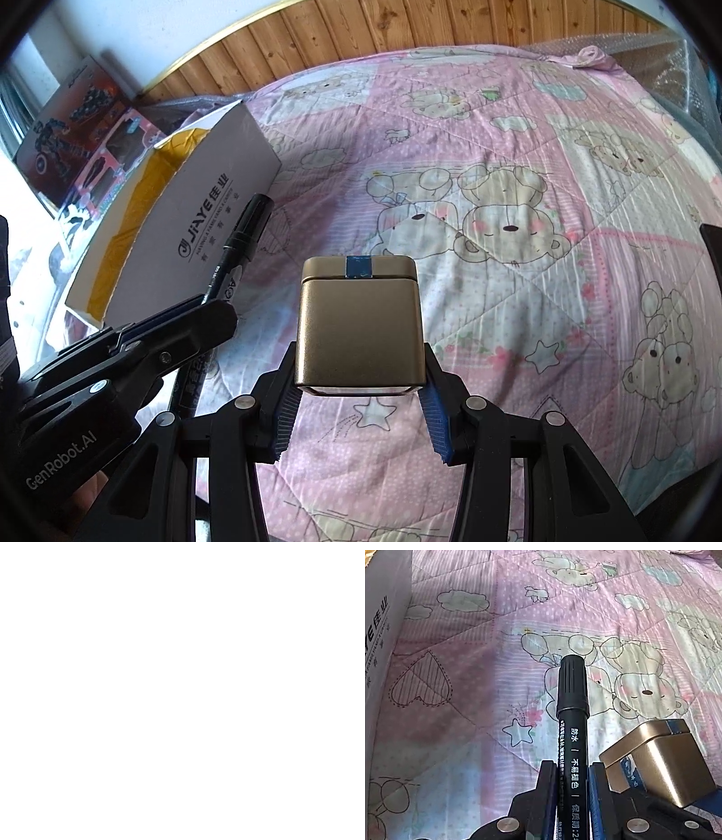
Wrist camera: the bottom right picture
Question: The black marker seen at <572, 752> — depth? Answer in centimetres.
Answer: Approximately 12.0 centimetres

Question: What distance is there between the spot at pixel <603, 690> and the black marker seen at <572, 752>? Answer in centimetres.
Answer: Approximately 19.9 centimetres

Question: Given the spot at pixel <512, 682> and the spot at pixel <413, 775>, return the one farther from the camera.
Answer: The spot at pixel <512, 682>

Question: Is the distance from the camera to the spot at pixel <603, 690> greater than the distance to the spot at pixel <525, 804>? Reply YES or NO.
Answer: YES

